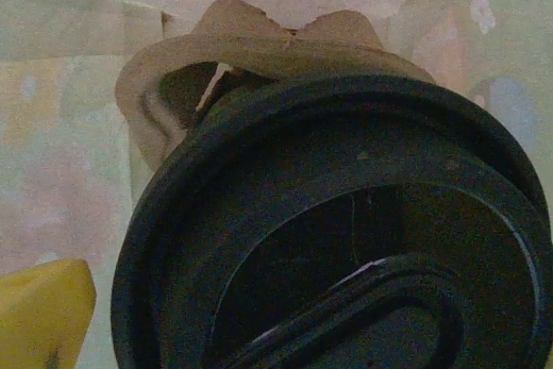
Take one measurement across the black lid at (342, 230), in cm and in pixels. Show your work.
True span ~ 7.4 cm
Edge pixels: (127, 232), (548, 230)
Apparent span = sqrt((548 - 127)**2 + (232 - 230)**2) = 421 px
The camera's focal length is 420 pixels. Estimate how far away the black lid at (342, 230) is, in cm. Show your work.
Depth = focal length * true span / apparent span = 420 * 7.4 / 421 = 7.4 cm
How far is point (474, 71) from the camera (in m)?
0.19
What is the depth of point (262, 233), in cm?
6.5
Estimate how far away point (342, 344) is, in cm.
7.3
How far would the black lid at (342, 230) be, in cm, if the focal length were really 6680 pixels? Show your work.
Depth = focal length * true span / apparent span = 6680 * 7.4 / 421 = 117.4 cm
